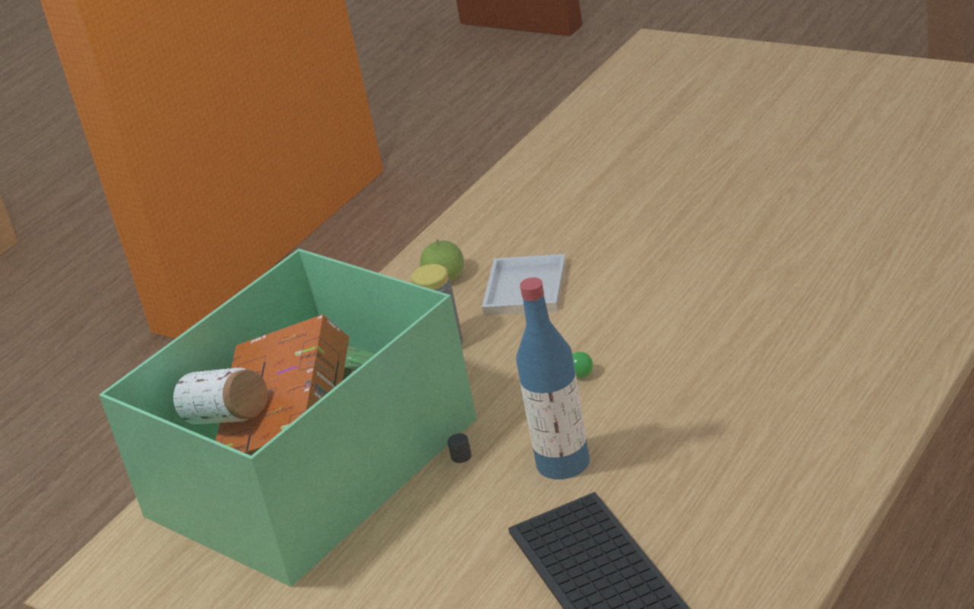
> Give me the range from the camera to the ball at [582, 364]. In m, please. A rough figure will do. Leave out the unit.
2.5
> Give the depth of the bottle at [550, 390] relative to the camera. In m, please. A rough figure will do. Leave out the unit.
2.2
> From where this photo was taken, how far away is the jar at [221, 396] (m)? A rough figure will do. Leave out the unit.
2.3
